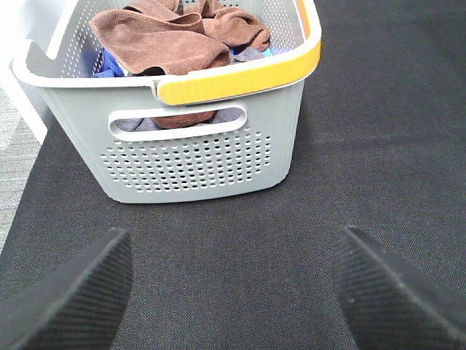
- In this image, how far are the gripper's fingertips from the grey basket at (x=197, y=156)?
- 24.2 cm.
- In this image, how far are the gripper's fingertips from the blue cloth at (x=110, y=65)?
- 43.5 cm.
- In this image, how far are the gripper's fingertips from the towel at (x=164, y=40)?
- 37.9 cm.
